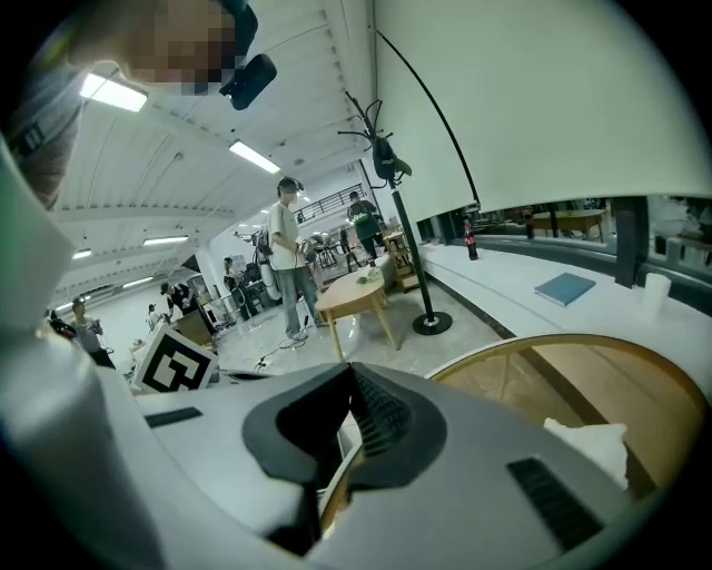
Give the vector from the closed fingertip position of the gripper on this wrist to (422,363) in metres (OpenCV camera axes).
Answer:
(0.404, 0.408, 0.767)

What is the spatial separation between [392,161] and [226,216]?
4796 millimetres

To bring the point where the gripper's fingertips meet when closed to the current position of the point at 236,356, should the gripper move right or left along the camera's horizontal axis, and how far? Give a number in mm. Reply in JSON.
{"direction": "left", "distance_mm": 1507}

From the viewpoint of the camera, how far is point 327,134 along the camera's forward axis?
100.12 inches

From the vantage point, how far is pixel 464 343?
0.87 m

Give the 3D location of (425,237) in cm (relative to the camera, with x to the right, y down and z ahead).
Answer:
(120.4, -75.2, 261.9)

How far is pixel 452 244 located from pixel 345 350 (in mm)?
1571

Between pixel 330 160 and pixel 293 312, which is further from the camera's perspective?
pixel 330 160

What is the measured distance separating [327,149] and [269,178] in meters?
1.46

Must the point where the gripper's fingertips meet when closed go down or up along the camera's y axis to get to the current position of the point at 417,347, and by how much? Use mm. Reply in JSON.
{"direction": "down", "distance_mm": 368}

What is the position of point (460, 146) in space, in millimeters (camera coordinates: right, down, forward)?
(678, -866, 786)

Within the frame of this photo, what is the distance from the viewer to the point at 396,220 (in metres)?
2.99

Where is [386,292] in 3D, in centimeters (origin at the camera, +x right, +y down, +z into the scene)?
(45.1, 12.4, 223.1)

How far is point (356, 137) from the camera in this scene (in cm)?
288.0

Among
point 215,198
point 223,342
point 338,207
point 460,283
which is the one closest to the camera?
point 460,283

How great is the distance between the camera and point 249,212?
403.1 centimetres

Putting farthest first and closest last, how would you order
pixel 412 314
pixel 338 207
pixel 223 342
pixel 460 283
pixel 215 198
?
pixel 338 207 → pixel 215 198 → pixel 223 342 → pixel 412 314 → pixel 460 283

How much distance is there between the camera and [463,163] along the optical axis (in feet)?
2.75

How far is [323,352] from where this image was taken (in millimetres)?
1364

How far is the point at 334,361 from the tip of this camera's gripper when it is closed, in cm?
121.7

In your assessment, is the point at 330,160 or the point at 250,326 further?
the point at 330,160

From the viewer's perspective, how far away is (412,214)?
2511 millimetres

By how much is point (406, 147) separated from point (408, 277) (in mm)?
1527

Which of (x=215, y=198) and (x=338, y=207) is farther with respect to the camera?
(x=338, y=207)

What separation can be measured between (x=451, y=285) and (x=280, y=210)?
5.790 ft

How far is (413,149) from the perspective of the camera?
4.699ft

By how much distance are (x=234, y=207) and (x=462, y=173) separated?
16.281 ft
